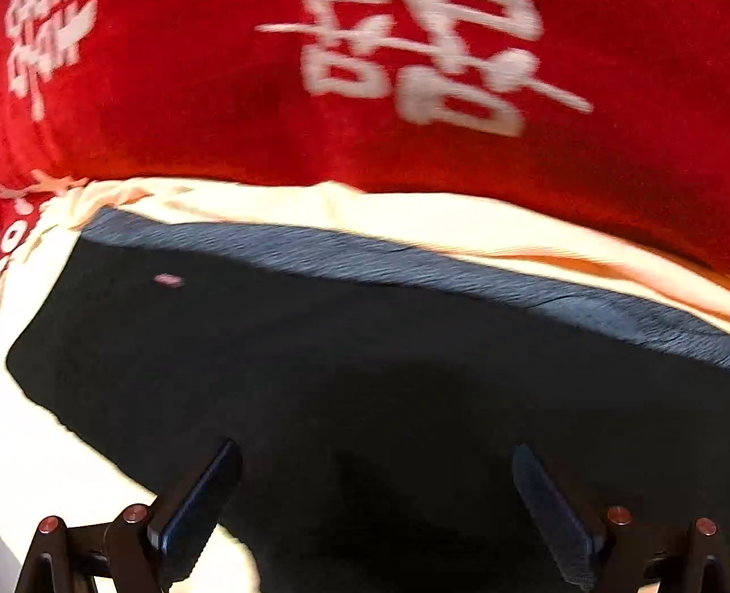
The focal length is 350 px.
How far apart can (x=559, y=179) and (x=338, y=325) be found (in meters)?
0.197

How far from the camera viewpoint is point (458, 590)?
0.126 metres

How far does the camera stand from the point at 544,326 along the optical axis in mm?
213

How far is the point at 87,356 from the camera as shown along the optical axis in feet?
0.875

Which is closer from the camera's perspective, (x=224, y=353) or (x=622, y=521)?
(x=622, y=521)

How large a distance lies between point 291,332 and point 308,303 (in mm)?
26

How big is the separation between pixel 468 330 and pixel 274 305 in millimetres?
143

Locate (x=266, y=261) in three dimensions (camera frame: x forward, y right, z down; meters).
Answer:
(0.284, -0.083, -0.030)

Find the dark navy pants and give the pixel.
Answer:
[372,352]

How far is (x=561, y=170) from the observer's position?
0.212 meters

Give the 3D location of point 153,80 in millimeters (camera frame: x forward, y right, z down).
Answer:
(233, -196, -208)

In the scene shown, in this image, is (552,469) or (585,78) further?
(585,78)

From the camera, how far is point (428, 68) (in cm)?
18.3

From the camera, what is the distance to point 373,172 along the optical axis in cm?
28.9

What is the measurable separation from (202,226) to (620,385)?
380 mm

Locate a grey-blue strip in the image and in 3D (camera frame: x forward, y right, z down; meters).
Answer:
(428,274), at (0.251, 0.046, -0.017)

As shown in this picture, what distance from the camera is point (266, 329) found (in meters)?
0.247

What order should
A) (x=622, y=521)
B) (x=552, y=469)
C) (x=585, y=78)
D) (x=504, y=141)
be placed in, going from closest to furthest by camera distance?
(x=622, y=521) < (x=552, y=469) < (x=585, y=78) < (x=504, y=141)

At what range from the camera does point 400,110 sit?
221 mm
